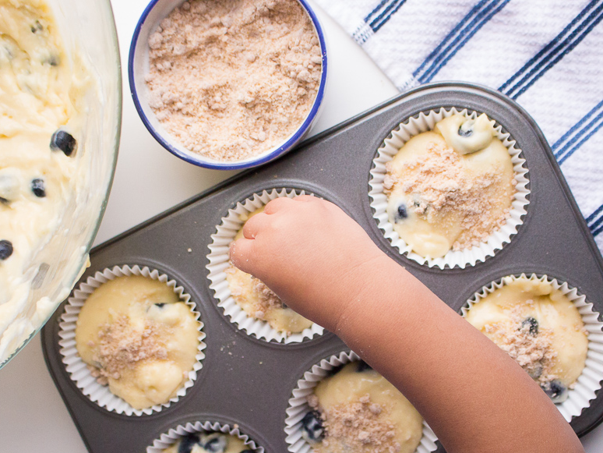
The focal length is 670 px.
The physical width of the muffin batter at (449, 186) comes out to 0.056 m.
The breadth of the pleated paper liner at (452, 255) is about 0.070 m.
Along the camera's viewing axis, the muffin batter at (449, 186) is 0.288 m out.
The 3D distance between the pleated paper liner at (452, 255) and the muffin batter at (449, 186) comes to 0.031 m.
